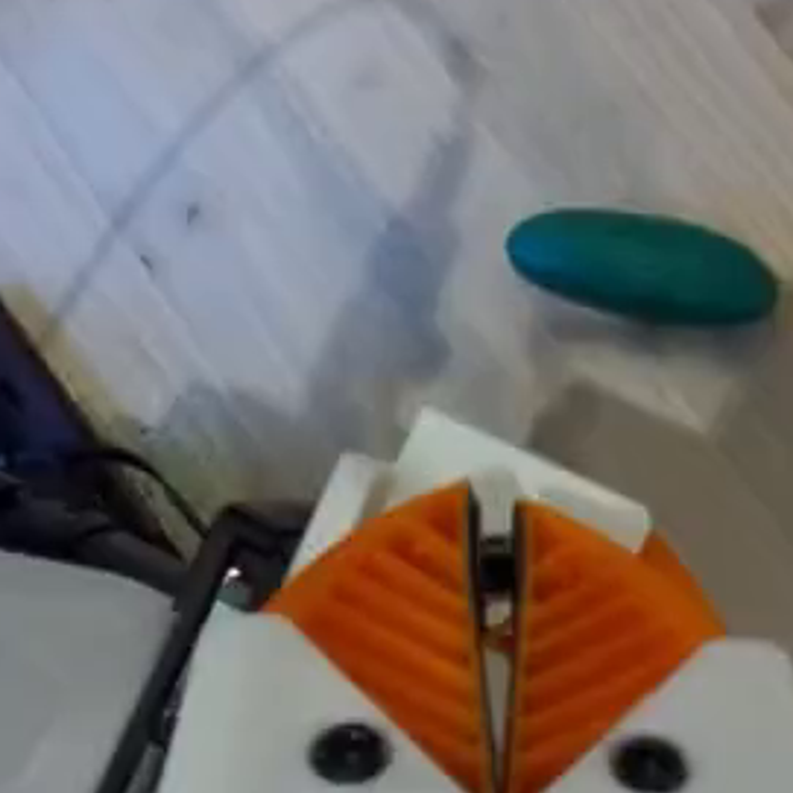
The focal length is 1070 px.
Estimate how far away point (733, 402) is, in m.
0.37
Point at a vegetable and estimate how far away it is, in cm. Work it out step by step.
Pixel: (642, 261)
Endpoints: (504, 244), (775, 289)
Apparent size = √((775 − 504)² + (289 − 244)²) = 275 px
Physical size ≈ 9.0 cm
Distance = focal length × physical size / apparent size = 1070 × 9.0 / 275 = 35.0 cm
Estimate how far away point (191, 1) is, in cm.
39.8
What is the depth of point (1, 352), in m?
0.42
